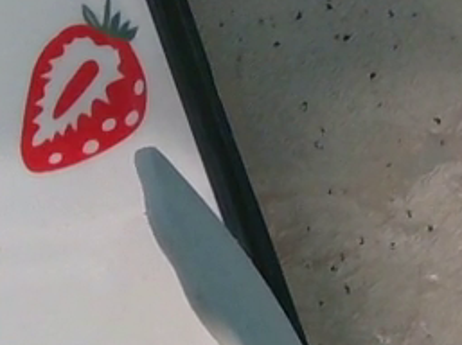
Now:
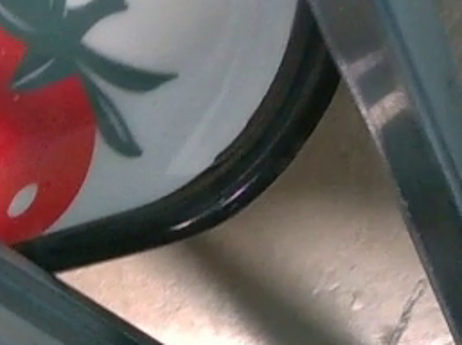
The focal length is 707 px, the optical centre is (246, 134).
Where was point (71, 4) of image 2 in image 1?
out of view
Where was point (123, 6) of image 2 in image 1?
out of view
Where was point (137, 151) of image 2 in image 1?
out of view
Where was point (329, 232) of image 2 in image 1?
out of view
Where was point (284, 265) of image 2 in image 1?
out of view
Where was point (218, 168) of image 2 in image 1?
out of view
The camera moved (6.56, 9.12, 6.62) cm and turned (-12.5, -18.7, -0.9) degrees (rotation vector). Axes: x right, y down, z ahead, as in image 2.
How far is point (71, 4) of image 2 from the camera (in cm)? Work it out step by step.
Match in image 1: out of view, so can't triangulate
Estimated depth: about 12.1 cm
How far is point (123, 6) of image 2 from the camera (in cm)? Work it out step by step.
Match in image 1: out of view, so can't triangulate
Estimated depth: about 11.8 cm
